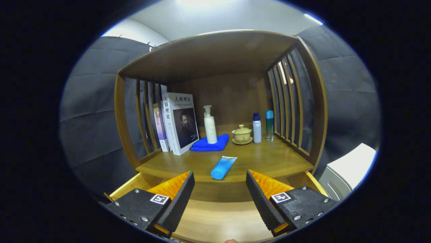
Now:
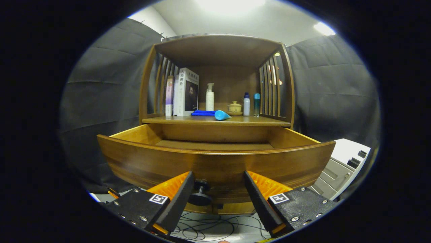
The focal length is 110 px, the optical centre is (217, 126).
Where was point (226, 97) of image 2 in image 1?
[230, 117]
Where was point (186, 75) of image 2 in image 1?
[172, 102]
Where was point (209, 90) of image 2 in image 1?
[207, 115]
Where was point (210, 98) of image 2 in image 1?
[210, 125]
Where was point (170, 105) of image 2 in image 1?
[164, 140]
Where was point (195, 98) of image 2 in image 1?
[193, 126]
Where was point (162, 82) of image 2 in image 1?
[147, 114]
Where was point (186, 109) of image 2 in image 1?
[181, 146]
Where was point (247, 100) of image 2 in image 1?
[257, 123]
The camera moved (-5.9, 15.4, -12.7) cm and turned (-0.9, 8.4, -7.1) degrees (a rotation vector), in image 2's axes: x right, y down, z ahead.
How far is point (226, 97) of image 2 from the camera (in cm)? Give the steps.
Same point in image 1: (230, 117)
Lens distortion: too large to triangulate
Depth ≈ 68.5 cm
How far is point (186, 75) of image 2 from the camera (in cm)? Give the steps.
Same point in image 1: (172, 102)
Lens distortion: too large to triangulate
Depth ≈ 47.8 cm
